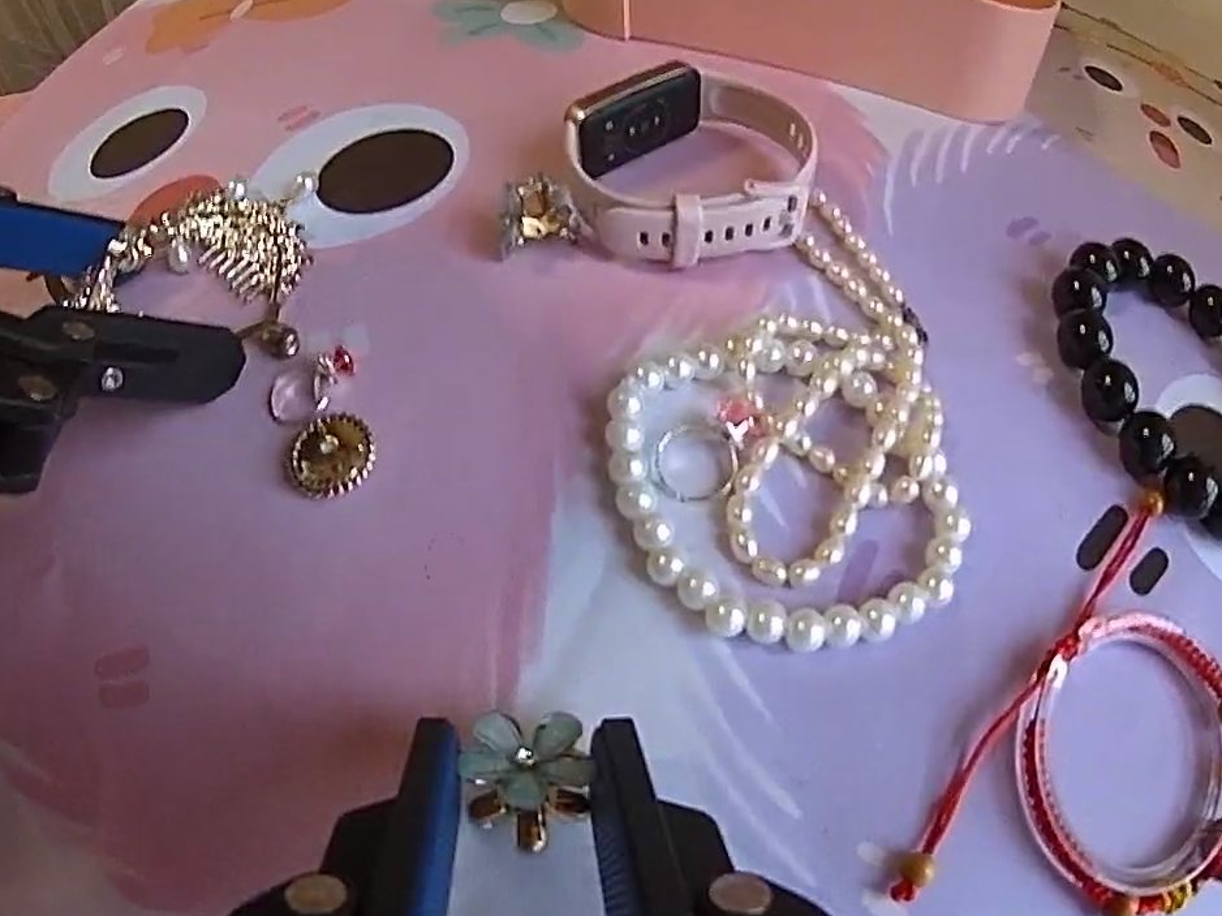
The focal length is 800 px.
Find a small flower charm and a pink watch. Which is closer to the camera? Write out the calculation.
Small flower charm: at (523, 779), depth ≈ 13.1 cm
Pink watch: at (661, 103), depth ≈ 18.8 cm
Compare the depths: 13.1 < 18.8
Closer: small flower charm
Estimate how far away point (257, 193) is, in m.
0.217
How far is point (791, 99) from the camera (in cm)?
21.4
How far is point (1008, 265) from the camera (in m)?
0.177
